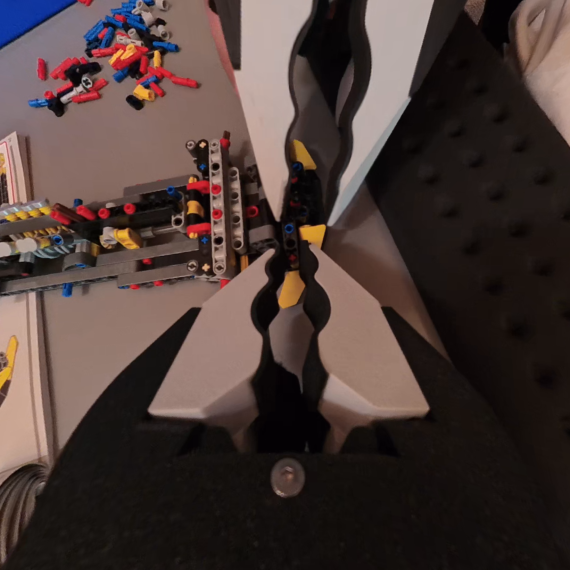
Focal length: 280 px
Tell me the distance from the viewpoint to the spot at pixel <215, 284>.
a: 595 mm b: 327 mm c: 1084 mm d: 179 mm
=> d
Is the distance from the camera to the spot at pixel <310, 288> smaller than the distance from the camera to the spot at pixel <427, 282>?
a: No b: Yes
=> b
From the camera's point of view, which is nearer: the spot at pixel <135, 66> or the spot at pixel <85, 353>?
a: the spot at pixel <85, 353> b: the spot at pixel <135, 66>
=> a
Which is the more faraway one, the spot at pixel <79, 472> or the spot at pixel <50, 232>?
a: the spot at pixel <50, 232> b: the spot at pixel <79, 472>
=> a
